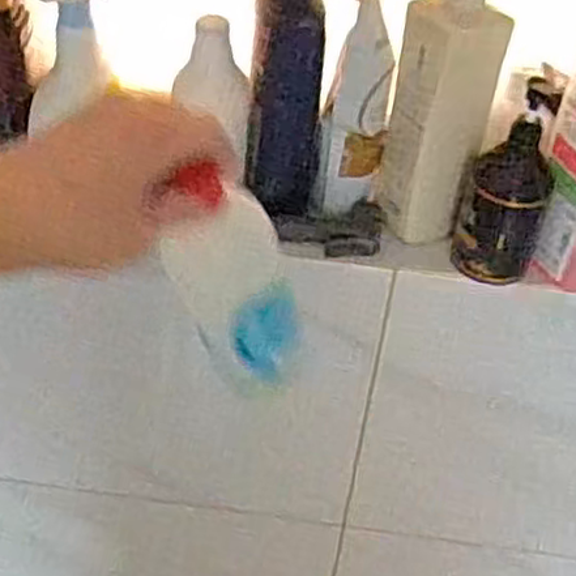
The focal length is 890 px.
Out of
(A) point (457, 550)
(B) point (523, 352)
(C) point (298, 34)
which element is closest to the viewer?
(C) point (298, 34)

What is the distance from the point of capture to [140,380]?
1.306 metres

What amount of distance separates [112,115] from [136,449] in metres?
0.997

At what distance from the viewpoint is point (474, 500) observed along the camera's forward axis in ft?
4.262

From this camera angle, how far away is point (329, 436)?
4.279ft

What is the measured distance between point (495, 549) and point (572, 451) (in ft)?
0.644

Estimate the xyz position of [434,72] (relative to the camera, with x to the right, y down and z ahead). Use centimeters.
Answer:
(12.0, -17.6, 71.8)

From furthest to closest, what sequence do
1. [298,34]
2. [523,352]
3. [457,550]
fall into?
[457,550] → [523,352] → [298,34]

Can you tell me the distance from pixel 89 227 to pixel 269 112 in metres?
0.427

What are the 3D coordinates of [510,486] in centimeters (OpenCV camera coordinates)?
(31.1, 27.7, 127.3)

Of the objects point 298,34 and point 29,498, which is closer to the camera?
point 298,34

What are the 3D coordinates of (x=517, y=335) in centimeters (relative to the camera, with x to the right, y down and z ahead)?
(30.4, 6.1, 119.0)

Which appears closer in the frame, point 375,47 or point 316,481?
point 375,47

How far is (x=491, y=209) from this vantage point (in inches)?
30.34

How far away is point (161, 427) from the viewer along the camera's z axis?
1.321 metres

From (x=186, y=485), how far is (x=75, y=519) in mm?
171

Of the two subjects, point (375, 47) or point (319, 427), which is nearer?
point (375, 47)

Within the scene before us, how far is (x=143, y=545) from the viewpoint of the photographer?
52.35 inches

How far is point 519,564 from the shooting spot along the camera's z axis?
4.248 ft

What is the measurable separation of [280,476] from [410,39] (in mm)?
777

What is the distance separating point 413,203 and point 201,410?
63.0 cm

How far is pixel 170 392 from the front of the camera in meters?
1.316

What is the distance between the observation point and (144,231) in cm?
41.2
